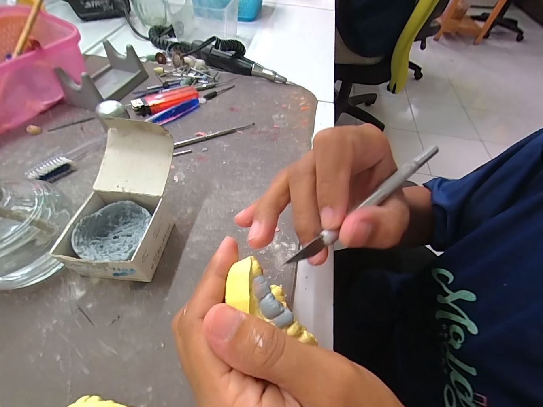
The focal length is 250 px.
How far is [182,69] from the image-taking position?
0.36 m

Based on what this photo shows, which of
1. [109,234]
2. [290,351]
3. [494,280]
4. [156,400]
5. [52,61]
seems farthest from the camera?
[52,61]

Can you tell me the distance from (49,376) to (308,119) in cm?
32.2

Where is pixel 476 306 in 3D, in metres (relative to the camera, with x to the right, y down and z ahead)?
(0.200, 0.100, 0.242)

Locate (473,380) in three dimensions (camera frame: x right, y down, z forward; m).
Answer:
(0.171, 0.150, 0.211)

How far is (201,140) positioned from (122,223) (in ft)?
0.41

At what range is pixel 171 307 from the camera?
174 millimetres

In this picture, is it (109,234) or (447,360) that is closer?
(109,234)

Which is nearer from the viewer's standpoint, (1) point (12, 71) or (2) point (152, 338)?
(2) point (152, 338)

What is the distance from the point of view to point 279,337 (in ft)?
0.33

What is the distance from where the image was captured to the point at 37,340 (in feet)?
0.52

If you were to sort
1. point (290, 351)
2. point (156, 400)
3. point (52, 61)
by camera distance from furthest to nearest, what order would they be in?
point (52, 61)
point (156, 400)
point (290, 351)

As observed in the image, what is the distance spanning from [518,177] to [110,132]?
0.36 meters

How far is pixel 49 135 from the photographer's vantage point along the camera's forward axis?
27.2cm

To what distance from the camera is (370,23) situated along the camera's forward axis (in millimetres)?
1040

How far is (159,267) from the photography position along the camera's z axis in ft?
0.63

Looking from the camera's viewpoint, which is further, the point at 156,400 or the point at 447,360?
the point at 447,360

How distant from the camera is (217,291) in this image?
0.12 meters

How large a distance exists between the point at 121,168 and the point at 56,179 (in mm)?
93

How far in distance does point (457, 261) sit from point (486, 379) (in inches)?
4.63

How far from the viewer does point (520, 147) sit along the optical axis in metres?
0.25

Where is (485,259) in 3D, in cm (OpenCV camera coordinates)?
(20.8, 5.5, 24.2)

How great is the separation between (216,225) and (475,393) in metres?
0.26
